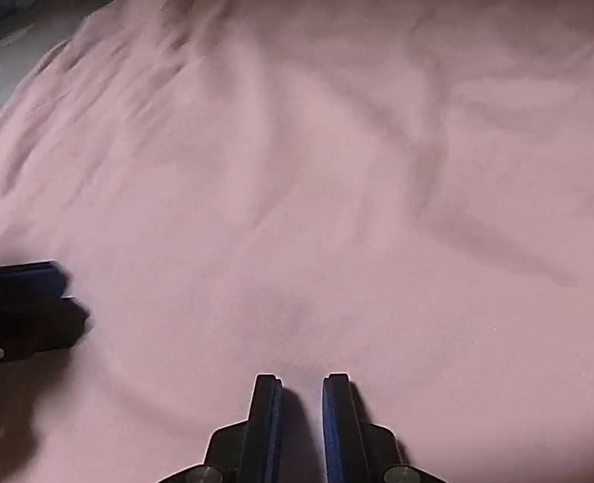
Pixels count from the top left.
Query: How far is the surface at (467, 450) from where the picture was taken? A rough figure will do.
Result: Approximately 10 cm
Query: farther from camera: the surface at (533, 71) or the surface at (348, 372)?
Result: The surface at (533, 71)
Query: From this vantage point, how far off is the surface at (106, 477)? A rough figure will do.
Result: Approximately 11 cm
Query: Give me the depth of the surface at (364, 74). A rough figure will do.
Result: Approximately 21 cm
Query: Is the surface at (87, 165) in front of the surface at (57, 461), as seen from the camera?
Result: Nope
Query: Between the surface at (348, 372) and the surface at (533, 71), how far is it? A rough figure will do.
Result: Approximately 16 cm
